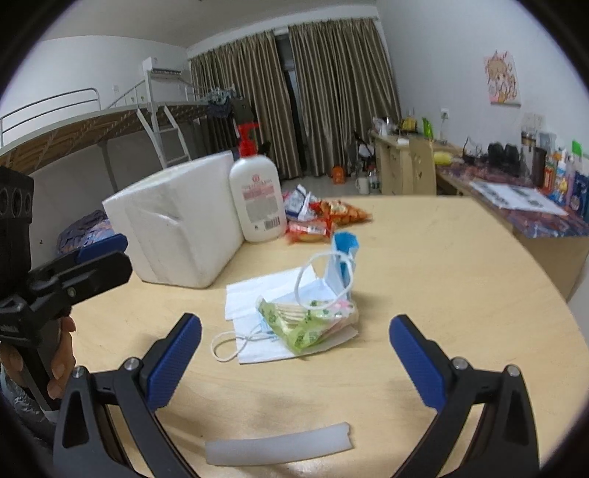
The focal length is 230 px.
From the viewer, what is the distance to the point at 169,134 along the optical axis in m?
2.728

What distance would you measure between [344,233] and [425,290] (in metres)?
0.131

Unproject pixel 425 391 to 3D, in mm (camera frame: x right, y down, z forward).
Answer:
(52, 56, 65)

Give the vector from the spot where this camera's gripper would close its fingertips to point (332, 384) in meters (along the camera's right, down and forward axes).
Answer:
(0.030, 0.074, 0.032)

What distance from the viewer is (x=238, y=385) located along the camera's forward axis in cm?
17.0

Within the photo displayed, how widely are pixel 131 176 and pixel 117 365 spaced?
2.890m

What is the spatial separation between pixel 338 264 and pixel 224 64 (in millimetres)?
4201

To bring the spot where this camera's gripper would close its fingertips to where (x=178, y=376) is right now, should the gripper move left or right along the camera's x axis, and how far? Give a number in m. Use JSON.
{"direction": "left", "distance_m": 0.051}

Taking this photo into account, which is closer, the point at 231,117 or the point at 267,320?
the point at 267,320

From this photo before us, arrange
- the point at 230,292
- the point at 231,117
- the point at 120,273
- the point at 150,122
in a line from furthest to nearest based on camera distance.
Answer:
the point at 231,117, the point at 150,122, the point at 230,292, the point at 120,273

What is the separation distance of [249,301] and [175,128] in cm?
208.2

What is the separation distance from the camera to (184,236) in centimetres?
25.4

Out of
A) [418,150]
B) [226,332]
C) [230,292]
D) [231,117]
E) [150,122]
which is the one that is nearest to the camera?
[226,332]

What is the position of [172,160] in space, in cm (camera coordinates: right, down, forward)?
(-104.8, -77.1, 161.9)

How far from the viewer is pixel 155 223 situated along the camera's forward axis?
249mm

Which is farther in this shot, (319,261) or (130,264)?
(319,261)

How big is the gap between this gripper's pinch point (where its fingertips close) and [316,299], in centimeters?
11.4

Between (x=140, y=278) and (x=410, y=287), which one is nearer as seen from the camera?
(x=410, y=287)

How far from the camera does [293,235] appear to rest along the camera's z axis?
35.8 centimetres

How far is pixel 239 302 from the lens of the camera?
10.27 inches

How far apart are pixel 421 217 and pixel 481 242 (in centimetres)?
13.2

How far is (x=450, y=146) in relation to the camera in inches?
50.20

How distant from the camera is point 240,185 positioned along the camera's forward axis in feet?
1.091

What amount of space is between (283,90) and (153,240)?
362.5cm

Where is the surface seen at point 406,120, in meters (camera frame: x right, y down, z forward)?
(1.338, -1.562, 2.139)

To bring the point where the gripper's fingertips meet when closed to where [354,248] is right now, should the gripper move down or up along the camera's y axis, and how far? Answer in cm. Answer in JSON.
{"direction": "up", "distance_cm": 3.8}

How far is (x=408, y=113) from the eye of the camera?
2.339 m
